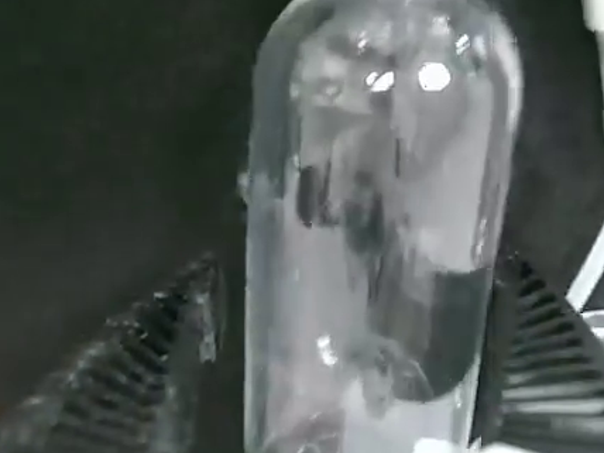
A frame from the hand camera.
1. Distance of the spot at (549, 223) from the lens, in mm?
approx. 143mm
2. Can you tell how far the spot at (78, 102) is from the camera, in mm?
approx. 118mm
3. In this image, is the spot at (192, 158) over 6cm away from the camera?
yes
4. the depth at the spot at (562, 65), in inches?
approx. 5.1in
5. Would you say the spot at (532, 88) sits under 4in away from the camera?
no
